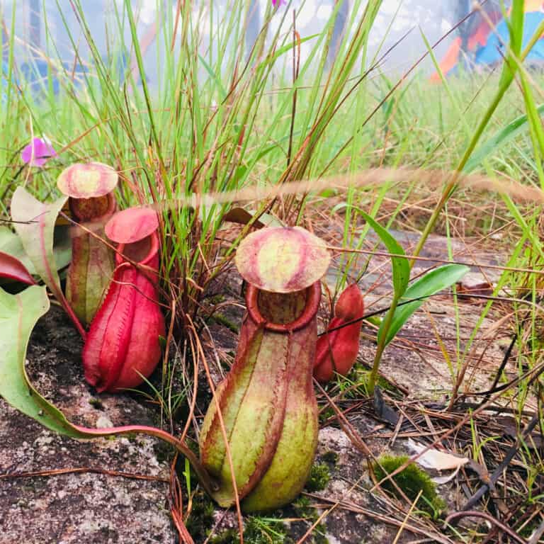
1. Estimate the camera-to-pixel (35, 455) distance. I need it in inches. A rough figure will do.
Close to 12 inches.
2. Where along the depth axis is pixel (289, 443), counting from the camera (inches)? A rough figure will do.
Looks like 12 inches.
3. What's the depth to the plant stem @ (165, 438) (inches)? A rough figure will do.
About 11 inches.
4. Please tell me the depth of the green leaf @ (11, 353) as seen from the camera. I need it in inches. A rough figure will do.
Close to 12 inches.
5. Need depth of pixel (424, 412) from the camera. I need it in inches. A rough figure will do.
I'd estimate 14 inches.
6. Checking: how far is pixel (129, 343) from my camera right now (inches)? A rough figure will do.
Approximately 14 inches.
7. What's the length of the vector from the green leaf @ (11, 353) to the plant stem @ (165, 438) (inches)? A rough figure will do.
Best guess: 3 inches.
